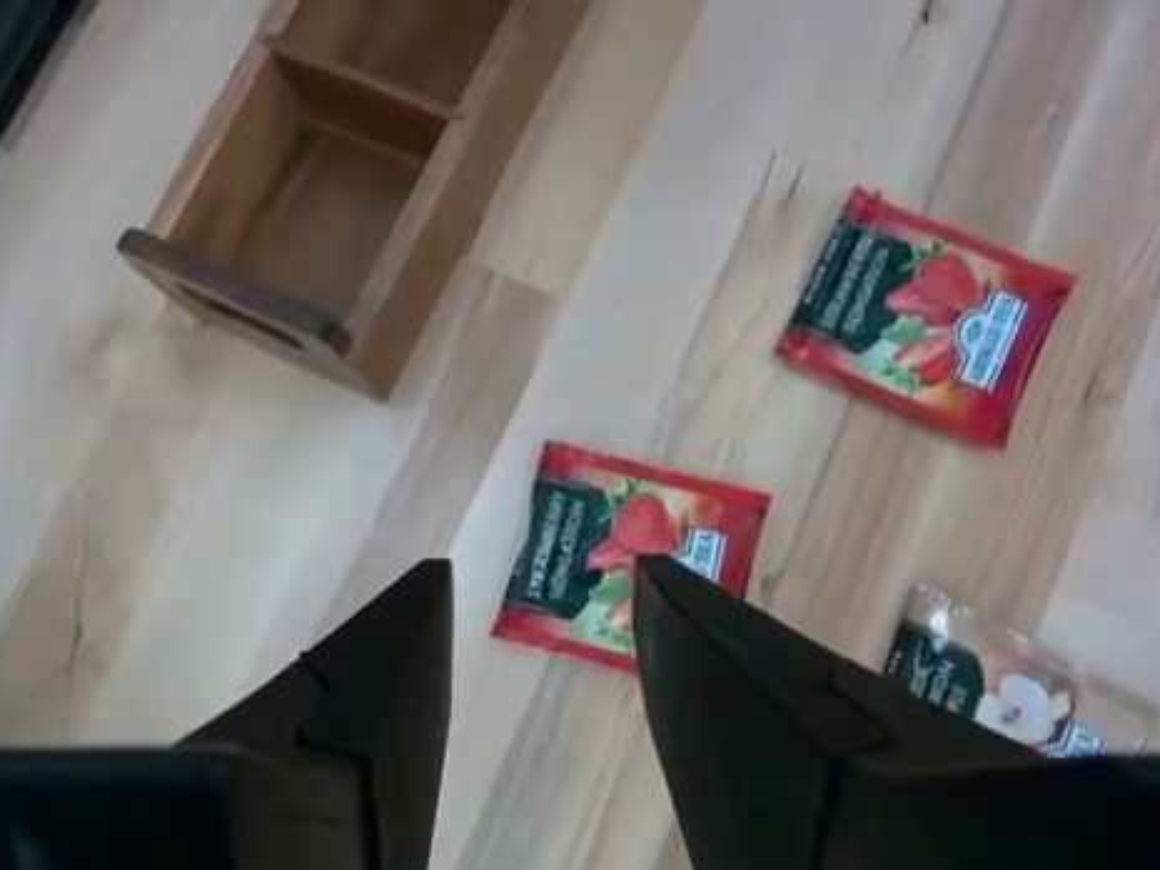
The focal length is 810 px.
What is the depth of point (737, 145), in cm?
28.1
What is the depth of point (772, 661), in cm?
7.4
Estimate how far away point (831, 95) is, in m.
0.281
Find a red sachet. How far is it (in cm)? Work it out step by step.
Position in the image: (926, 310)
Edge pixels: (813, 270), (1031, 363)
Size in the image = √((1031 − 813)² + (363 − 270)²) = 237 px
Actual size ≈ 7.4 cm
Depth = focal length × actual size / size in the image = 810 × 7.4 / 237 = 25.3 cm
